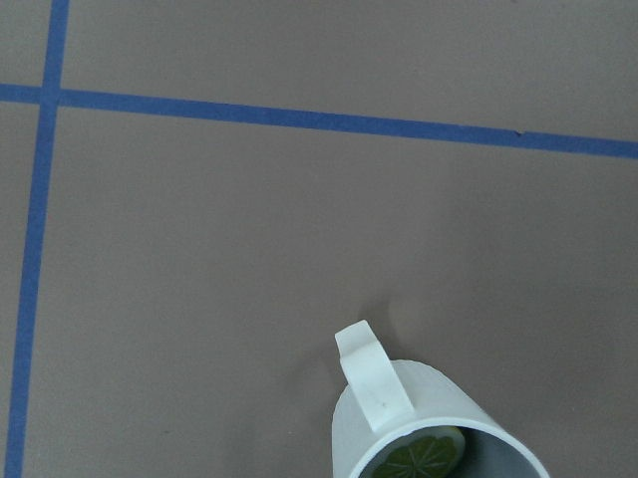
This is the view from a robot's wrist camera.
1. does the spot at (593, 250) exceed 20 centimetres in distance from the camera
Yes
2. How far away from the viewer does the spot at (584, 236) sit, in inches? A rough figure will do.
10 inches
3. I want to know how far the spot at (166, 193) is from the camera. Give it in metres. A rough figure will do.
0.26 metres
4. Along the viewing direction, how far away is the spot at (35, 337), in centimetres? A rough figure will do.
26 centimetres
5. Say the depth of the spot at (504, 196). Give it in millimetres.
265 millimetres
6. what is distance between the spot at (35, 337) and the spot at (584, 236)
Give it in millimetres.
319 millimetres
